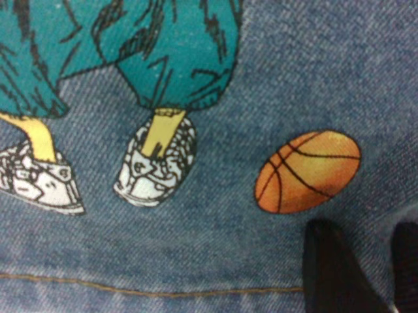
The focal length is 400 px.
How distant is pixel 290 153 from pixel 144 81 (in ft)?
0.130

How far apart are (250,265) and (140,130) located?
5.5cm

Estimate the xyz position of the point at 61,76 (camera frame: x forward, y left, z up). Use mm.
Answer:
(85, 32, 18)

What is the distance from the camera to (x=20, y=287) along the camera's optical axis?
0.121 m

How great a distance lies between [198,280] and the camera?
0.400 ft

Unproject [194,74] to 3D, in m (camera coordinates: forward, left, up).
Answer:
(0.086, 0.004, 0.019)

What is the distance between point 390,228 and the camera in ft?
0.371

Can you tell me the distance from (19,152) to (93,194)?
0.066ft

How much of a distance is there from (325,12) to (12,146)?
76 millimetres

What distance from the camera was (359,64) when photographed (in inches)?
3.48

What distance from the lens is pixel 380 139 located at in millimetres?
100

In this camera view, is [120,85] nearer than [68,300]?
Yes

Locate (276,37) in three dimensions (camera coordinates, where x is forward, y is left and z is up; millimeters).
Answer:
(83, -13, 26)

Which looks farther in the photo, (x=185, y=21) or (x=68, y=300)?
(x=68, y=300)

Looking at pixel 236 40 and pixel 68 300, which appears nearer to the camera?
pixel 236 40

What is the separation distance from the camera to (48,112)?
90 millimetres

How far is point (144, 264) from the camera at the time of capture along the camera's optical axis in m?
0.119

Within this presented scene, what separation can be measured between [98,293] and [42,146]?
0.051 meters

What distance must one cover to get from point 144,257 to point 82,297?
0.024 m

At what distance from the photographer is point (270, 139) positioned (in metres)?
0.096

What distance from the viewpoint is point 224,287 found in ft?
0.405
